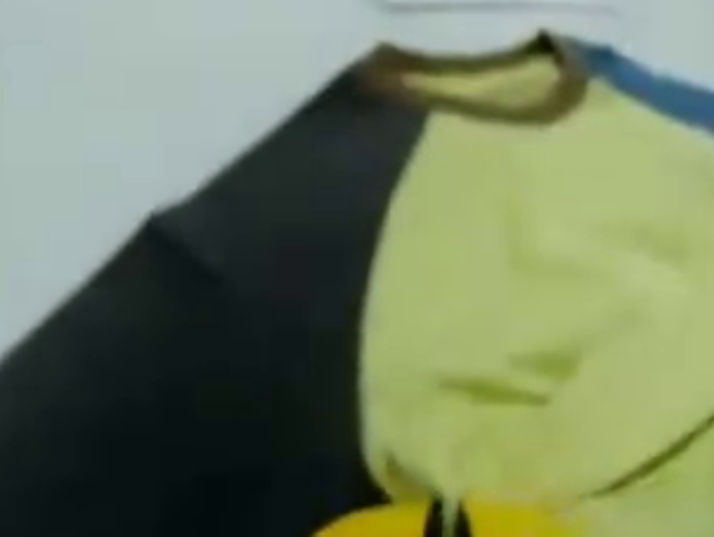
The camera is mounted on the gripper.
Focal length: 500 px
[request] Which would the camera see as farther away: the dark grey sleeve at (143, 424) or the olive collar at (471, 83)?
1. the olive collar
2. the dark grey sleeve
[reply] 1
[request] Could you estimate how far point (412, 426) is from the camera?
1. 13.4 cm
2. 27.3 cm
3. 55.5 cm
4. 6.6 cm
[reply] 1
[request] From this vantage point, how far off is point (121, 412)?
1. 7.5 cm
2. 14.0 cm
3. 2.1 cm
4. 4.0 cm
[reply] 2
